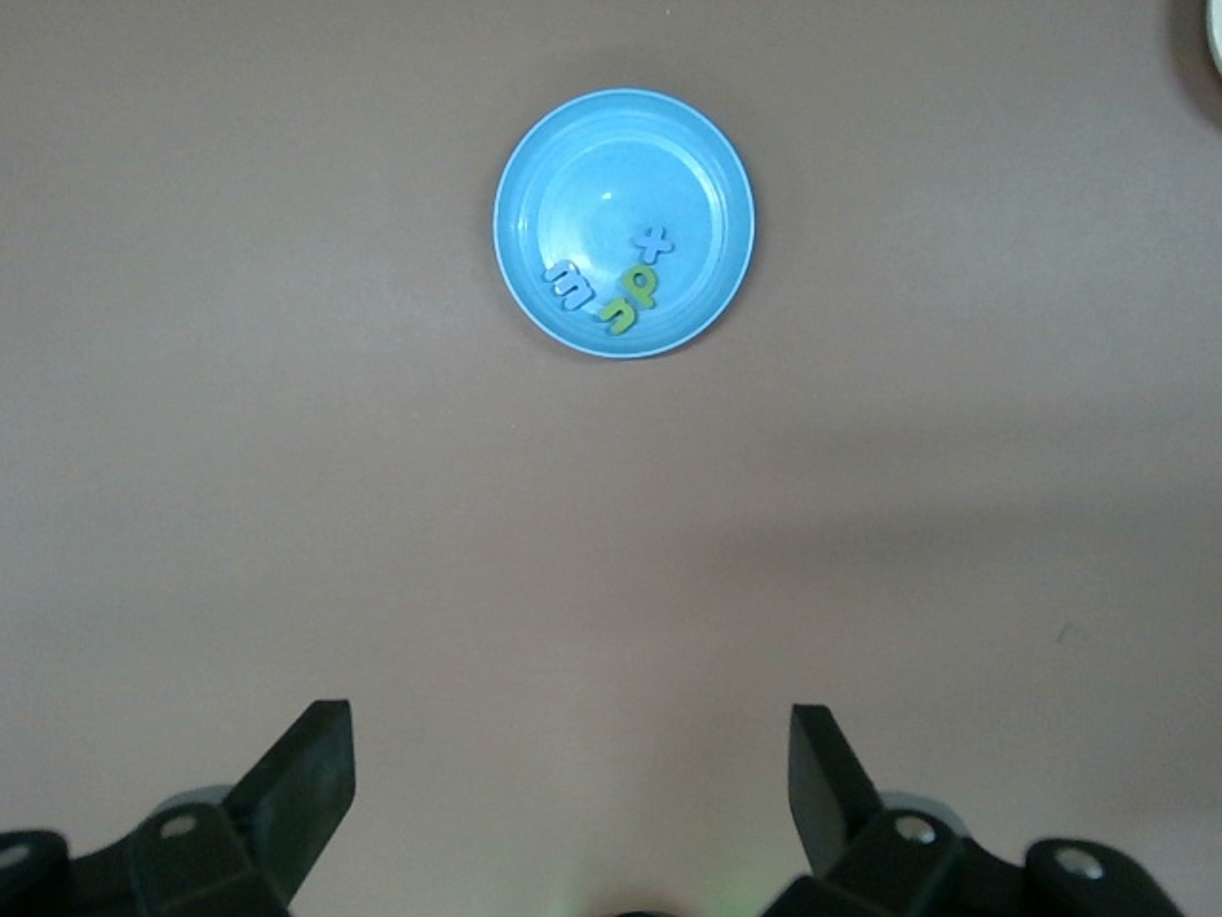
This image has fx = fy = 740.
Measure the width of the blue plate from the image.
around 201 mm
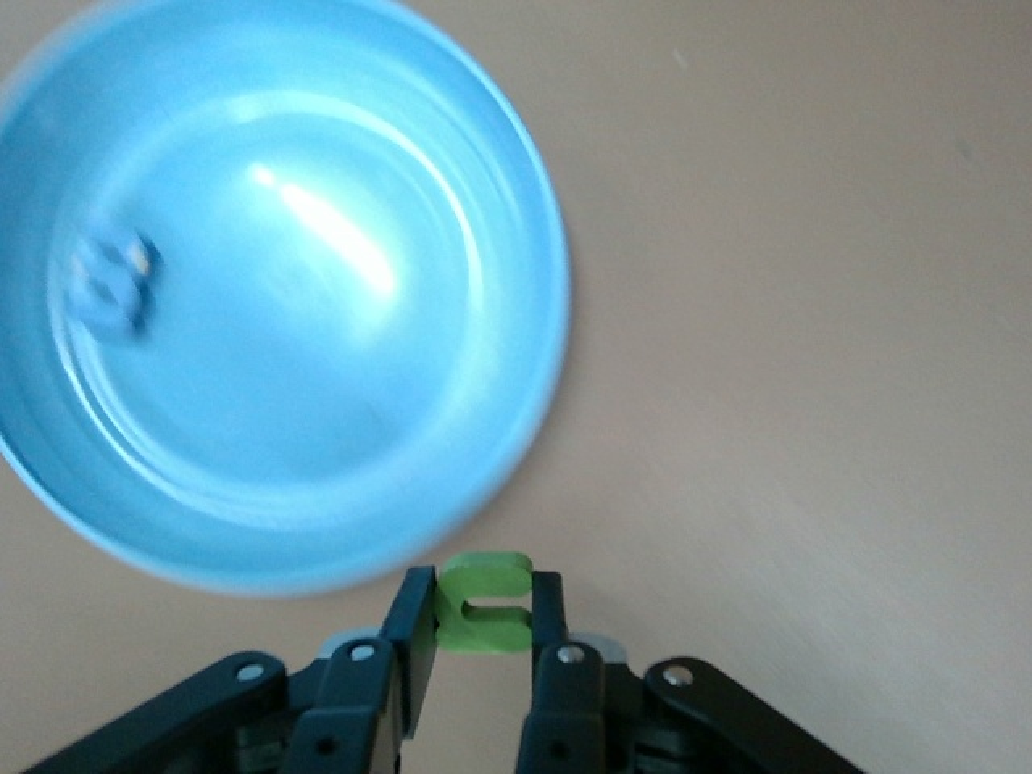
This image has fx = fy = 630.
Measure the width of the blue letter at (110, 284) from the image.
around 25 mm
